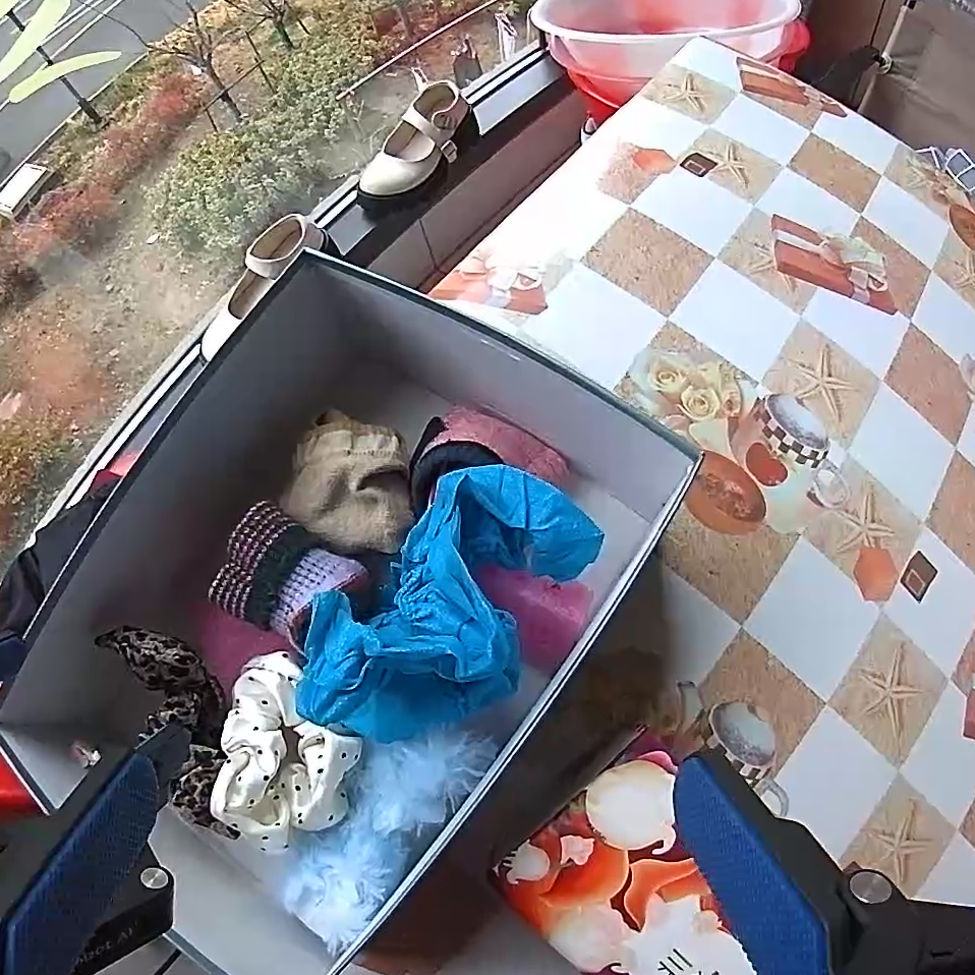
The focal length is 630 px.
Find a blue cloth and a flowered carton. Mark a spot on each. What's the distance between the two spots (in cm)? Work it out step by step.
Blue cloth: at (437, 654), depth ≈ 23.1 cm
Flowered carton: at (607, 879), depth ≈ 22.1 cm
Offset across the image ≈ 11.5 cm
Depth offset = 23.1 - 22.1 = 1.0 cm
Distance = sqrt(offset across the image^2 + depth offset^2) = sqrt(11.5^2 + 1.0^2) = 11.5 cm
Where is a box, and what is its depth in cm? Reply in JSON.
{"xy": [335, 337], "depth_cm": 33.2}
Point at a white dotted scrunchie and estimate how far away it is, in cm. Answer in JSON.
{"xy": [267, 792], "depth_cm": 26.6}
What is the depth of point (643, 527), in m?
0.308
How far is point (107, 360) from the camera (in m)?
1.126
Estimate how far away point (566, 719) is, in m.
0.300
